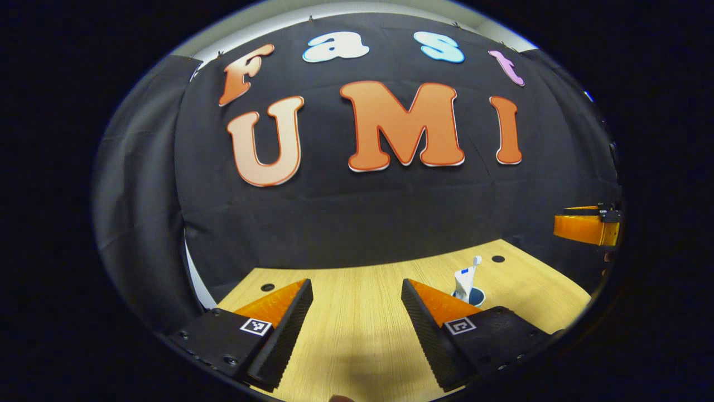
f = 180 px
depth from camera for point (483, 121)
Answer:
40.2 cm
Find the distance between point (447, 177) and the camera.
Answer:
46.1 cm
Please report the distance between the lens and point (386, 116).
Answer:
41.0 cm
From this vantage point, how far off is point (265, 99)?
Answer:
40.2 cm
